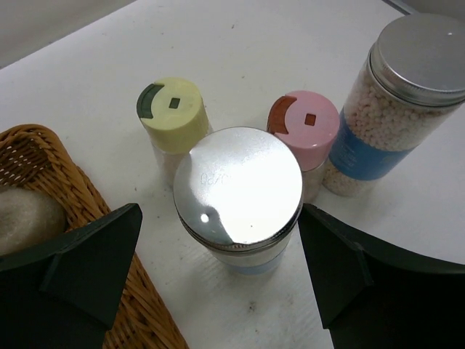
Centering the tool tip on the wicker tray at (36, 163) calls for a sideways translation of 18.6 centimeters left.
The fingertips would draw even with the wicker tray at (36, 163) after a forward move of 10.8 centimeters.
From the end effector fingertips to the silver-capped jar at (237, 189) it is 3.1 centimeters.
